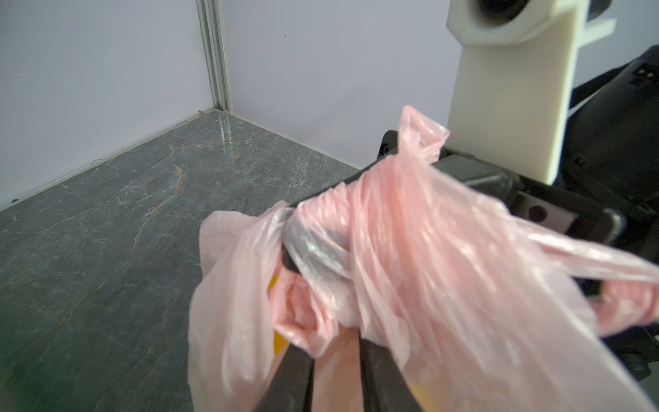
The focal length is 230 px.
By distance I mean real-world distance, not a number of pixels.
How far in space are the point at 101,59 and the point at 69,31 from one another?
47mm

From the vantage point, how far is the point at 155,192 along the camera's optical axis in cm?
39.5

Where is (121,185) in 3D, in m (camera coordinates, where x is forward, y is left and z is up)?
(0.392, 0.358, 0.028)

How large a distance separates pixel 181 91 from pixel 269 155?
0.257 metres

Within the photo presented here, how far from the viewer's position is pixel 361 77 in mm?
491

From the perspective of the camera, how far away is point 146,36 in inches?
17.30

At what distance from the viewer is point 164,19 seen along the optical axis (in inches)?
18.06

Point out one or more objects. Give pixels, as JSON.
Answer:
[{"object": "bag", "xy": [410, 249]}]

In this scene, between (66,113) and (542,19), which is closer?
(542,19)

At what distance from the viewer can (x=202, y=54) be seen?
559 mm

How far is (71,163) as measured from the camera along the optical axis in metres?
0.397

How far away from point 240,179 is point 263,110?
0.245 meters

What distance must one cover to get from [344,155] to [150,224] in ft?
1.366

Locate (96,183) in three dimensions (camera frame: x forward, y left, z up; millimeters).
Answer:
(383, 392, 30)

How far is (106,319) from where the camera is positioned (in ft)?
0.863

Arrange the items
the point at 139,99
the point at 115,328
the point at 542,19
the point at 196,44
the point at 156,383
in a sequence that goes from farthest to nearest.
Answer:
the point at 196,44 > the point at 139,99 > the point at 115,328 > the point at 156,383 > the point at 542,19

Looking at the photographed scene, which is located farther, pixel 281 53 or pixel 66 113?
pixel 281 53

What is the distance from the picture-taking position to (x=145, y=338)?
0.847 feet
